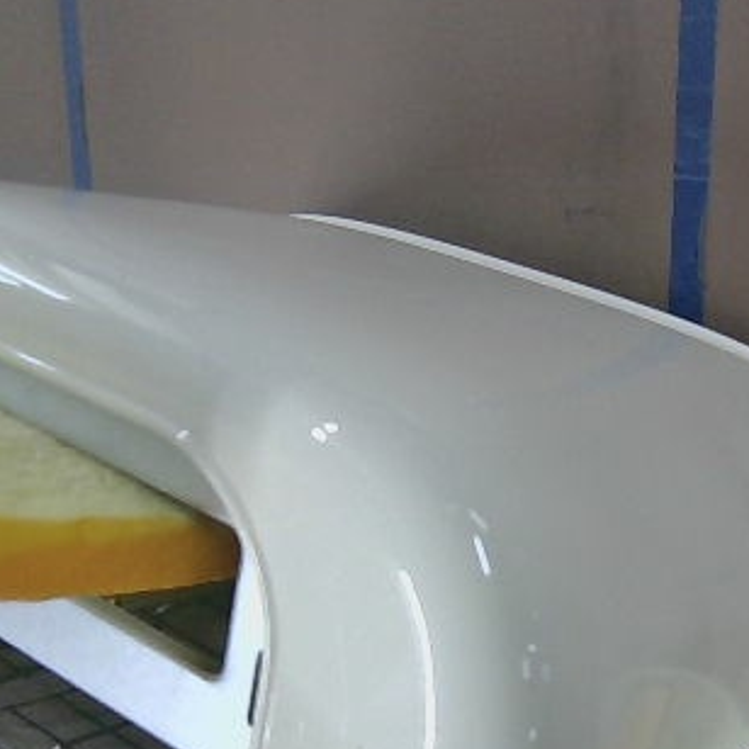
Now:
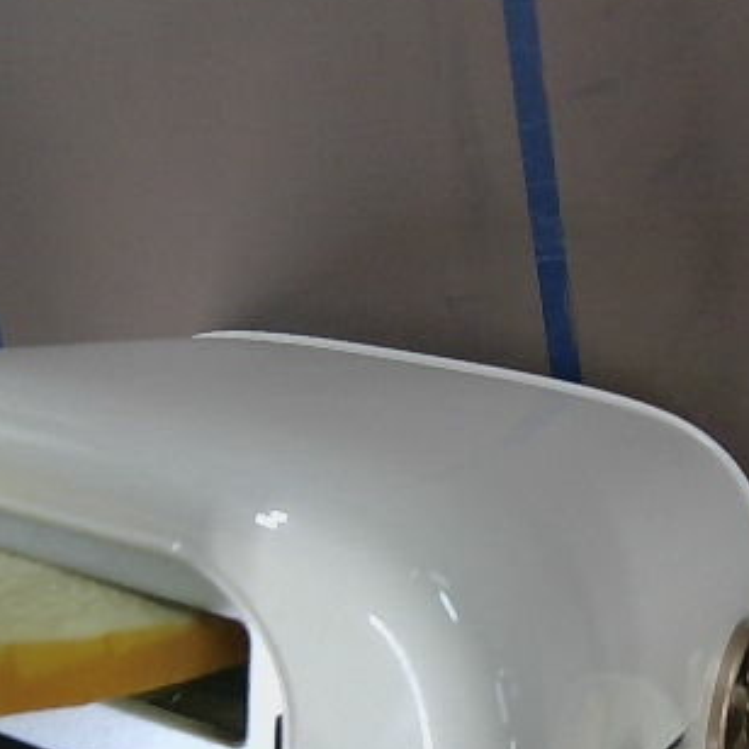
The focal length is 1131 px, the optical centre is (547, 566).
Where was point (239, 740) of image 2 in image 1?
[216, 673]
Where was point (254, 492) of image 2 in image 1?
[272, 378]
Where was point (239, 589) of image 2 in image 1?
[235, 494]
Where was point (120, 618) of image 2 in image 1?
[103, 504]
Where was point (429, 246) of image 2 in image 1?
[556, 149]
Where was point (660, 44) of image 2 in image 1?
out of view
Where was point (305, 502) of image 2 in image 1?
[330, 400]
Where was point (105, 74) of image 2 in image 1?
out of view
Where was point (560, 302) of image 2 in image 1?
[693, 233]
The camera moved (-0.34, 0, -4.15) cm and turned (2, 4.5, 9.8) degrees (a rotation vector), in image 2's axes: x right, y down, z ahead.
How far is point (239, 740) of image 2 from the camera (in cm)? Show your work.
Same point in image 1: (216, 673)
Lens distortion: small
Corrected for the turn = (216, 673) rotated by (-2, -4.5, -9.8) degrees = (143, 780)
Disparity in x = 143 - 239 = -96 px
Pixels from centre = 143 - 547 = -404 px
Depth = (focal length × move right - pixels from centre × move ahead) / disparity = (1131 × (-0.34) - (-404) × (-4.15)) / (-96) = (-384.54 - 1676.6) / (-96) = -2061.14 / (-96) = 21.5 cm
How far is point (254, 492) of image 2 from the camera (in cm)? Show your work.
Same point in image 1: (272, 378)
Lens distortion: small
Corrected for the turn = (272, 378) rotated by (-2, -4.5, -9.8) degrees = (152, 472)
Disparity in x = 152 - 254 = -102 px
Pixels from centre = 152 - 547 = -395 px
Depth = (focal length × move right - pixels from centre × move ahead) / disparity = (1131 × (-0.34) - (-395) × (-4.15)) / (-102) = (-384.54 - 1639.25) / (-102) = -2023.79 / (-102) = 19.8 cm
